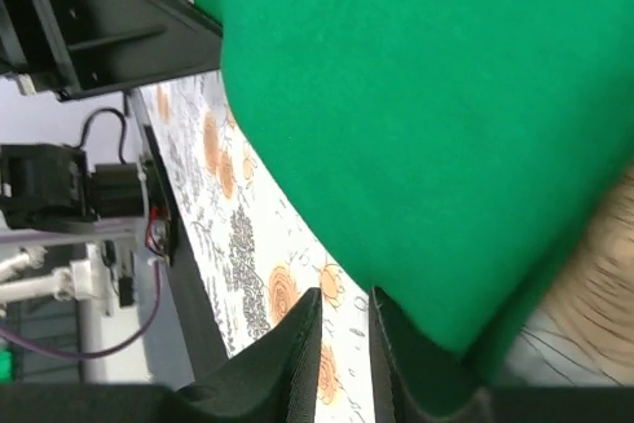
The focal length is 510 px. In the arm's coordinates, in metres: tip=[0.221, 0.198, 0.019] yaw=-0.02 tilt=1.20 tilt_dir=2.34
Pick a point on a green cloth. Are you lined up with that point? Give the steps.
Green cloth: at (445, 80)
Going straight down, the gripper lands at: (364, 294)
Offset right in the picture ≈ 0.037 m
Offset up in the picture ≈ 0.058 m
Picture right, in the arm's axes = (cos(yaw), sin(yaw)) = (cos(-0.02), sin(-0.02)) = (1.000, -0.020)
Picture up, in the arm's axes = (-sin(yaw), cos(yaw)) = (0.020, 1.000)
Move = offset right · picture right + offset up · picture up = 0.037 · (1.000, -0.020) + 0.058 · (0.020, 1.000) = (0.038, 0.057) m
Target = tip + move = (0.221, 0.198) + (0.038, 0.057) = (0.259, 0.255) m
Length of the move = √(0.038² + 0.057²) = 0.069 m
Lined up (within 0.02 m)? 0.069 ≥ 0.02, so no
